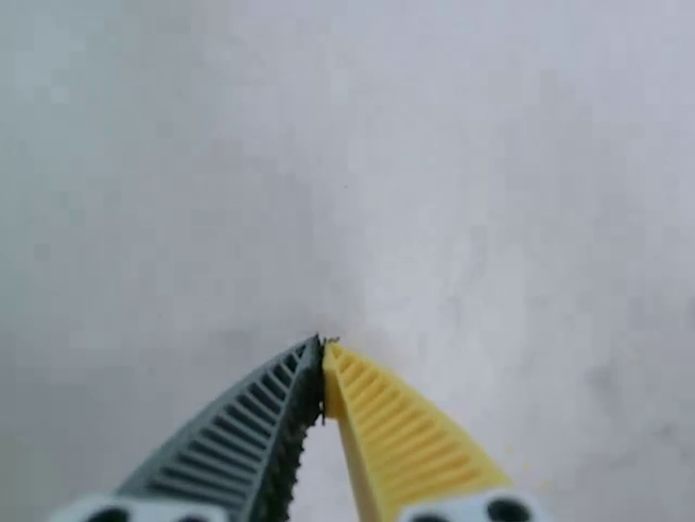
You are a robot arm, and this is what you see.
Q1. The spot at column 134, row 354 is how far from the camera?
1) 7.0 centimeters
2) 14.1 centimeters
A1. 2)

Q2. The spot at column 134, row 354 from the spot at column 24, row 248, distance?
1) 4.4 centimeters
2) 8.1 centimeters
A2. 1)

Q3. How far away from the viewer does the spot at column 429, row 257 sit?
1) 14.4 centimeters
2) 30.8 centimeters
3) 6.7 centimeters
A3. 1)

